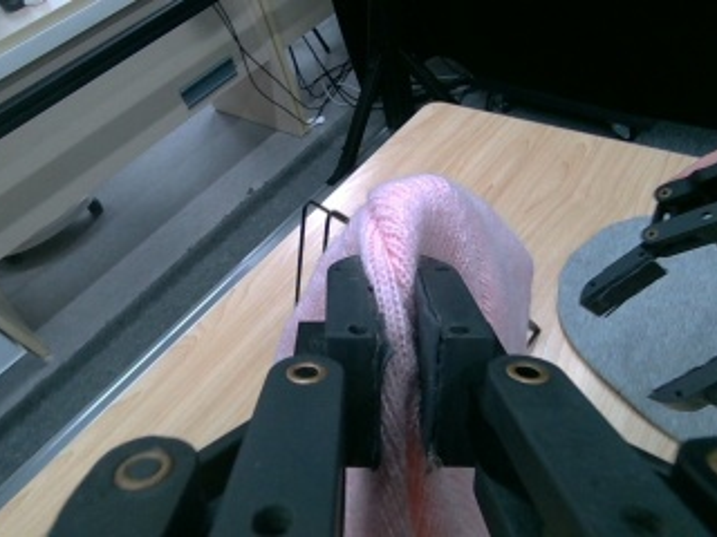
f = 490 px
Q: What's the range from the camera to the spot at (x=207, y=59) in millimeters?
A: 1432 mm.
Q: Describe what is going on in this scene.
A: A black gripper is holding a soft pink knitted item above a light wood table. A thin black wire frame stands behind the item, and part of another black gripper shows on the right. Furniture and loose cables can be seen on the floor beyond the table.
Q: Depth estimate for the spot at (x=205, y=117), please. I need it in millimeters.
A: 2089 mm.
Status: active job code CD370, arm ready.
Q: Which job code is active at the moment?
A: The active job code is CD370.
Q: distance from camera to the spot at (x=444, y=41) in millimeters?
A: 1671 mm.
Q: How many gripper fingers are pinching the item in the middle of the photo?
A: Two gripper fingers are pinching it.
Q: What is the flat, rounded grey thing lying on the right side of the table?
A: It looks like a felt or fabric mat.
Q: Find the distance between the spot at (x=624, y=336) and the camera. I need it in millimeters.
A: 439 mm.
